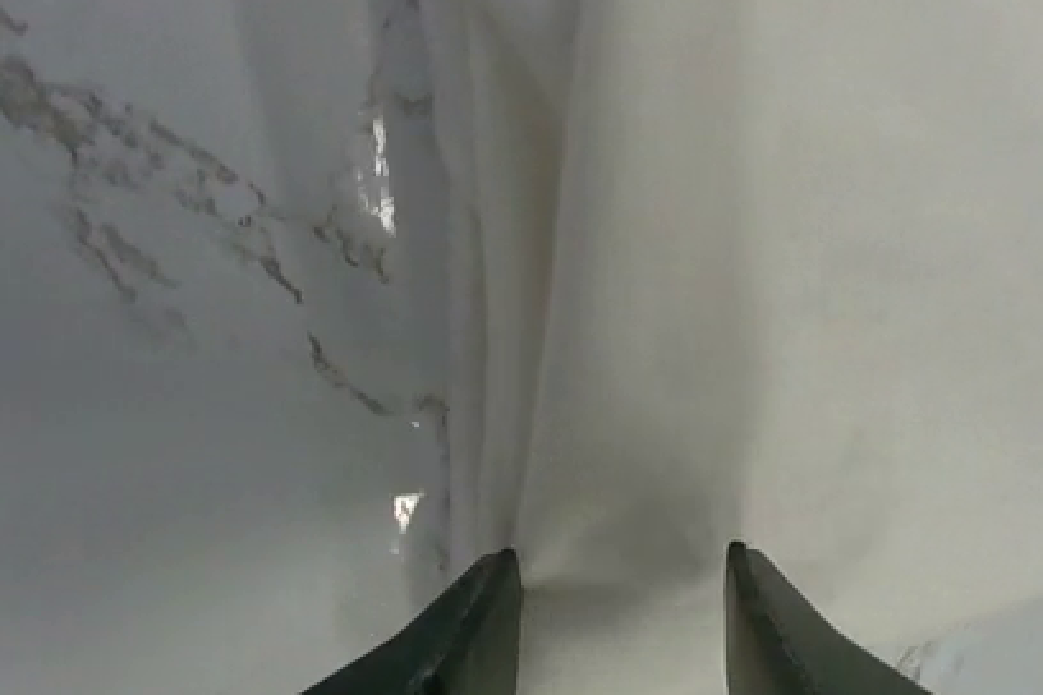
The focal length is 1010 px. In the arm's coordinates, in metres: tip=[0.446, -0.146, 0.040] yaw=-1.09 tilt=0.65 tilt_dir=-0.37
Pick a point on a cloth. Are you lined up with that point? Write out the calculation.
Cloth: pixel (924, 185)
Spot straight below the gripper: (592, 547)
Error right in the picture ≈ 0.063 m
Error up in the picture ≈ 0.049 m
Picture right, in the arm's axes = (cos(yaw), sin(yaw)) = (cos(-1.09), sin(-1.09)) = (0.462, -0.887)
Picture up, in the arm's axes = (-sin(yaw), cos(yaw)) = (0.887, 0.462)
Move = error right * picture right + error up * picture up = 0.063 * (0.462, -0.887) + 0.049 * (0.887, 0.462) = (0.073, -0.033) m
Goal = tip + move = (0.446, -0.146) + (0.073, -0.033) = (0.519, -0.179) m
Distance to move = sqrt(0.073^2 + (-0.033)^2) = 0.080 m
Lined up (within 0.02 m)? 0.080 >= 0.02, so no
